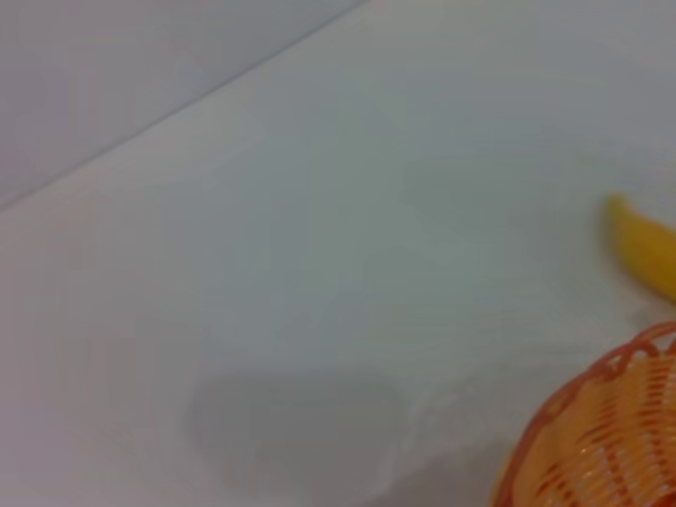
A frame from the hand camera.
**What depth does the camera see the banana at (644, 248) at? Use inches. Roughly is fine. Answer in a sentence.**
The camera is 16 inches from the banana at (644, 248).

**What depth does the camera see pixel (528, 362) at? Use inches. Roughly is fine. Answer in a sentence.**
The camera is 14 inches from pixel (528, 362).

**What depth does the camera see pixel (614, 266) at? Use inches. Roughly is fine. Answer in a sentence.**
The camera is 16 inches from pixel (614, 266).

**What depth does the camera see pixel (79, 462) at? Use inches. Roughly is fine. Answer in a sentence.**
The camera is 12 inches from pixel (79, 462).

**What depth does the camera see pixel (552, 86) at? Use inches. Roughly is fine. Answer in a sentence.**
The camera is 22 inches from pixel (552, 86).

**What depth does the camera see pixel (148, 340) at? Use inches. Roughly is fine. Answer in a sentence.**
The camera is 14 inches from pixel (148, 340).

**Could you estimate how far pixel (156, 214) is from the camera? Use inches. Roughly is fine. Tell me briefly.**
Roughly 16 inches.

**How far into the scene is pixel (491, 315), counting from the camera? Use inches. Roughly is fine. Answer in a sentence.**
It's roughly 15 inches from the lens.

